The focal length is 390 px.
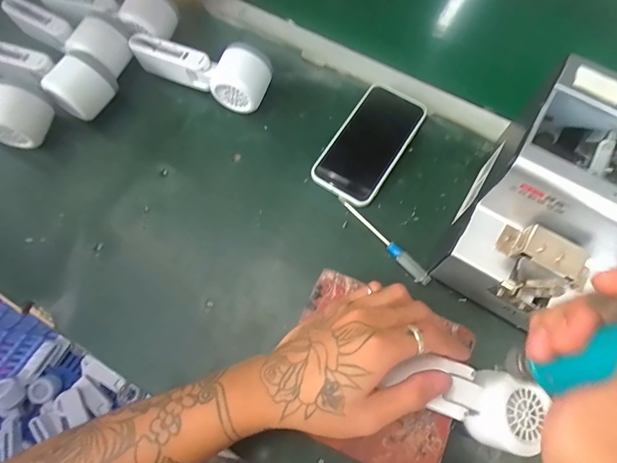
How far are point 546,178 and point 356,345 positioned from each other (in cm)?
17.9

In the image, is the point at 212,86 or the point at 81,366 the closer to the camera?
the point at 212,86

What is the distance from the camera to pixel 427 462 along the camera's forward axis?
0.306 meters

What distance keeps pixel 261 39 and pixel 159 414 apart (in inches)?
16.40

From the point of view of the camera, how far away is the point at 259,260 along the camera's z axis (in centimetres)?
47.6

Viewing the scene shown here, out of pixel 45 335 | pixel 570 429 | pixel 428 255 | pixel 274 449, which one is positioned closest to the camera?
pixel 570 429

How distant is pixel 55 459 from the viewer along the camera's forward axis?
0.281 metres

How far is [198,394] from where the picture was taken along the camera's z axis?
29.1cm

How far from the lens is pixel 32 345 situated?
3.366 ft

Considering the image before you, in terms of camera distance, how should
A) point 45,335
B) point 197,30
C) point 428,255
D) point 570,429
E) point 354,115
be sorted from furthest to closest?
1. point 45,335
2. point 197,30
3. point 354,115
4. point 428,255
5. point 570,429

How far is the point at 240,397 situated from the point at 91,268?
0.756 ft

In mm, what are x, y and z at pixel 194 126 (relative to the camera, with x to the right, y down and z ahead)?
(-131, -122, 460)

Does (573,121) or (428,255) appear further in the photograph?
(428,255)

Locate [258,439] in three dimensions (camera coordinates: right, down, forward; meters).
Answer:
(-0.043, 0.180, 0.349)

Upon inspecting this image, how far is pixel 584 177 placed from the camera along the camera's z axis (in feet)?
0.883

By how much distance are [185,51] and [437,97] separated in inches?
11.67

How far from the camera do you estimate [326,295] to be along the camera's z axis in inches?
13.76

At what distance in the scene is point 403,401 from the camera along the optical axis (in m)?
0.276

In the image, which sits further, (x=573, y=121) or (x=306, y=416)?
(x=573, y=121)

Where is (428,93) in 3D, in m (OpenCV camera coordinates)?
(0.146, -0.168, 0.465)

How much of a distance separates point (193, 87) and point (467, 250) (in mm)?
358

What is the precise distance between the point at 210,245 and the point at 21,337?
2.668ft

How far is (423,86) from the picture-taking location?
0.469m
